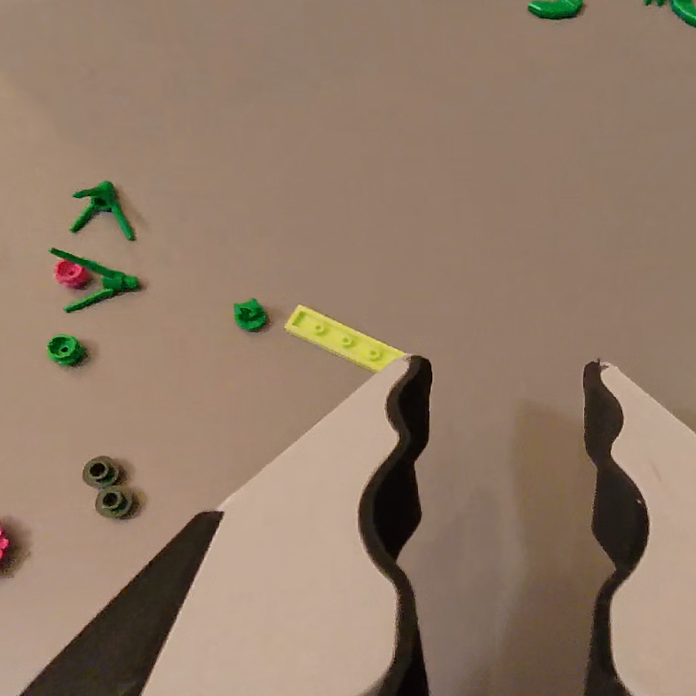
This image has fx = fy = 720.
Prompt: Depth reading at the spot at pixel (160, 134) (cm)? A rough figure will do.
Response: Measured from the camera, the spot at pixel (160, 134) is 23 cm away.

Prompt: I'd like the distance from the camera to the grey table @ (497, 162). (in cm) A rough figure will do.
Response: The z-distance from the camera to the grey table @ (497, 162) is 22 cm.

Prompt: If you measured straight from the grey table @ (497, 162) to the spot at pixel (296, 203) with a ruler, what would you get (cm)? A rough figure will do.
Response: Taking depth into account, the grey table @ (497, 162) and the spot at pixel (296, 203) are 6 cm apart.

Prompt: Compute the depth of the spot at pixel (249, 460) in camera coordinates. (in cm) A rough figure will do.
Response: The distance between the camera and the spot at pixel (249, 460) comes out to 19 cm.

